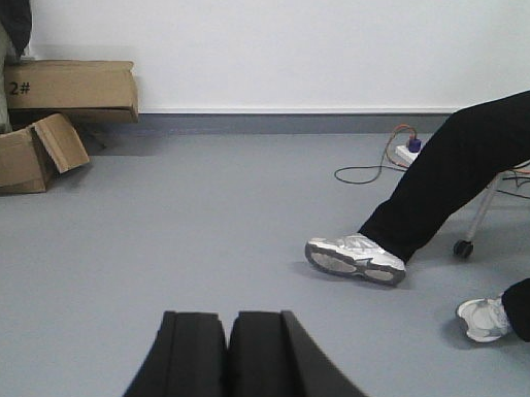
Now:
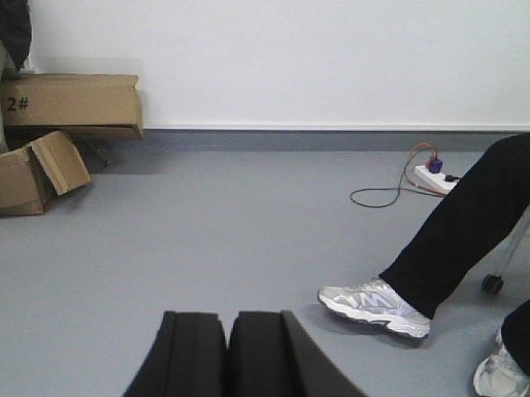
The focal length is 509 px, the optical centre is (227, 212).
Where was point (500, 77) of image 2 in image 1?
[475, 61]
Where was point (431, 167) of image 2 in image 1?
[411, 147]
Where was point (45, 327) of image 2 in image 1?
[52, 289]
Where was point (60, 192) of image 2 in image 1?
[61, 170]
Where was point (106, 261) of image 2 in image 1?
[106, 232]
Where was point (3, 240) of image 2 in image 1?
[9, 215]
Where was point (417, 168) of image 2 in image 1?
[397, 148]
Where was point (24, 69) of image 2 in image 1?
[24, 56]
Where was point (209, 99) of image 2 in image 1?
[201, 84]
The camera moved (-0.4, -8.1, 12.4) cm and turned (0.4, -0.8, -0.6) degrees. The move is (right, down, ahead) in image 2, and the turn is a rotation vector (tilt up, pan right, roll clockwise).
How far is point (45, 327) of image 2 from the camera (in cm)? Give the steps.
Match in image 1: (52, 289)
Lens distortion: small
Without the rotation = (52, 289) rotated by (-0.4, 0.8, 0.6) degrees = (59, 290)
Disparity in y = 290 - 327 = -37 px
Pixels from centre = 290 - 212 = 78 px
Depth = (focal length · move down - pixels from centre · move ahead) / disparity = (509 · (-8.1) - 78 · 12.4) / (-37) = (-4122.9 - 967.2) / (-37) = -5090.1 / (-37) = 137.6 cm
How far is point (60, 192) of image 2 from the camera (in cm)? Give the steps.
Match in image 1: (61, 170)
Lens distortion: small
Without the rotation = (61, 170) rotated by (-0.4, 0.8, 0.6) degrees = (69, 172)
Disparity in y = 172 - 192 = -20 px
Pixels from centre = 172 - 212 = -40 px
Depth = (focal length · move down - pixels from centre · move ahead) / disparity = (509 · (-8.1) - (-40) · 12.4) / (-20) = (-4122.9 - (-496)) / (-20) = -3626.9 / (-20) = 181.3 cm
